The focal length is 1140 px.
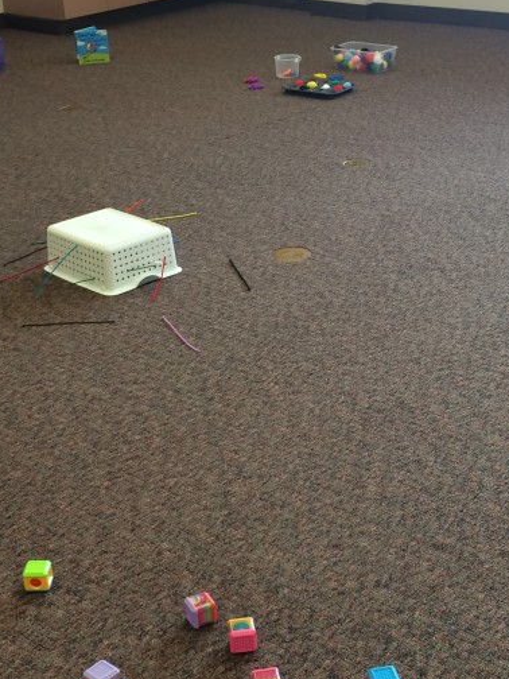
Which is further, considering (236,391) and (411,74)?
(411,74)

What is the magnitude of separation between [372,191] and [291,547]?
2129 millimetres

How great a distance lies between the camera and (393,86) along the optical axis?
5331mm

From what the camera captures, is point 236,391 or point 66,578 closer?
point 66,578

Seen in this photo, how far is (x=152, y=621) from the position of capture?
1.99m

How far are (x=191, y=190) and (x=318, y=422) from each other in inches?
67.6

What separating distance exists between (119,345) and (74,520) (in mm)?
819

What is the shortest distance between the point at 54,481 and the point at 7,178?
2.18 meters

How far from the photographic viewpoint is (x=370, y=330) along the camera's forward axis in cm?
304

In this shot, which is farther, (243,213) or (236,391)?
(243,213)

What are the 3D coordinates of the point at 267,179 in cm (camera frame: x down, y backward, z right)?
(-57, -422, 5)

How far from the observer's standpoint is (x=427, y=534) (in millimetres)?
2185

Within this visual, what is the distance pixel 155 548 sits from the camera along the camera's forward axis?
86.0 inches

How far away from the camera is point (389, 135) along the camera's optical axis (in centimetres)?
466

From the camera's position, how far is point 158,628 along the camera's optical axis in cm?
197

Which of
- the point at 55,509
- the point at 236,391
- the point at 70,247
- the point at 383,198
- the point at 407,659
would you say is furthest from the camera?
the point at 383,198

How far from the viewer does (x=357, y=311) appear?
3.16 m

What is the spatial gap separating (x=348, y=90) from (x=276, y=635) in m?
3.70

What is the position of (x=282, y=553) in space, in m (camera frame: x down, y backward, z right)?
(0.41, -2.15, 0.05)

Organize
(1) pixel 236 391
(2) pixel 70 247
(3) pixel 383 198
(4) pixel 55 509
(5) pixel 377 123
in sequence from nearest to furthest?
(4) pixel 55 509
(1) pixel 236 391
(2) pixel 70 247
(3) pixel 383 198
(5) pixel 377 123

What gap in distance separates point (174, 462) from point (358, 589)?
595mm

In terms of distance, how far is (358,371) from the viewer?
2.83 meters

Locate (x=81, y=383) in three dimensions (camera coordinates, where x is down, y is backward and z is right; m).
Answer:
(0.11, -2.84, -0.43)
